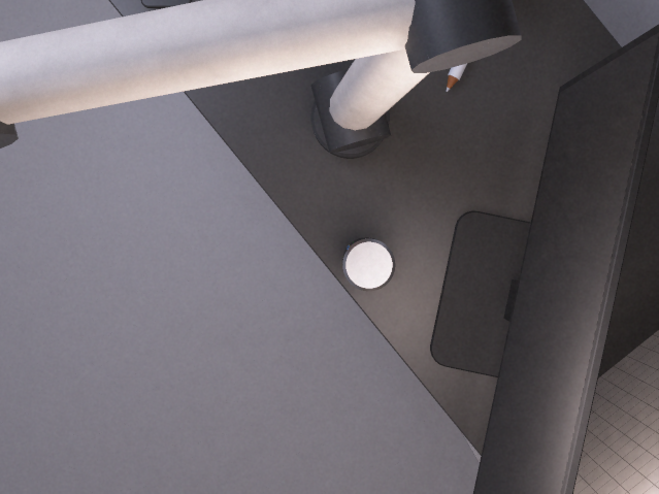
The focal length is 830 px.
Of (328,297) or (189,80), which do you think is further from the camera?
(328,297)

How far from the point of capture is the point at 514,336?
3.360 ft

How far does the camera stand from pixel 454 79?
113.9cm

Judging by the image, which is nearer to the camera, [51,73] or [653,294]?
[51,73]

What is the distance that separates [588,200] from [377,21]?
35.5 cm

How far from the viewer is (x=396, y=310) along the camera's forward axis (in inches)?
45.79

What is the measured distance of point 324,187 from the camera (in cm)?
116.0

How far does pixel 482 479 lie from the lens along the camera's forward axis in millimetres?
1038

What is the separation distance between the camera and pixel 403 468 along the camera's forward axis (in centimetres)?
204.9

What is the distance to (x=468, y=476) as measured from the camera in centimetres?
204.7

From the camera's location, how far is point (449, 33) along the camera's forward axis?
0.56m

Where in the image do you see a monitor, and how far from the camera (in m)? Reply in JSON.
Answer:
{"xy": [552, 277], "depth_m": 0.904}

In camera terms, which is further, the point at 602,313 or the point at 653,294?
the point at 653,294

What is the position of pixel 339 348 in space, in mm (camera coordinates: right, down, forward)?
(25, 248, 2044)

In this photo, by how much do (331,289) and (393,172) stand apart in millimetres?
910

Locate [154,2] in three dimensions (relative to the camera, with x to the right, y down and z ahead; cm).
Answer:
(-24.2, -33.7, 114.9)

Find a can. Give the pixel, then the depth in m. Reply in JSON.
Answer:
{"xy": [368, 264], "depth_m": 1.040}

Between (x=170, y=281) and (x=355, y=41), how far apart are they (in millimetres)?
1531

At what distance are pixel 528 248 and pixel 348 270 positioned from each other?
22.8 centimetres
